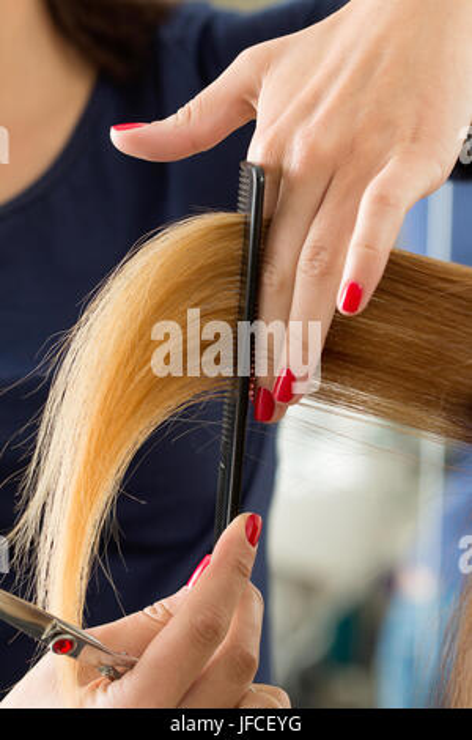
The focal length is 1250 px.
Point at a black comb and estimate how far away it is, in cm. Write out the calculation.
Location: (239, 351)
Opposite edges: (214, 540), (255, 166)
Size in the image = sqrt((255 - 214)**2 + (540 - 166)**2) = 376 px
Physical size ~ 13.5 cm
Depth = focal length * physical size / size in the image = 1250 * 13.5 / 376 = 44.9 cm
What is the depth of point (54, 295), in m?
0.597
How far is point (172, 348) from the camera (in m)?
0.444
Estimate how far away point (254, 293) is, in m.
0.447
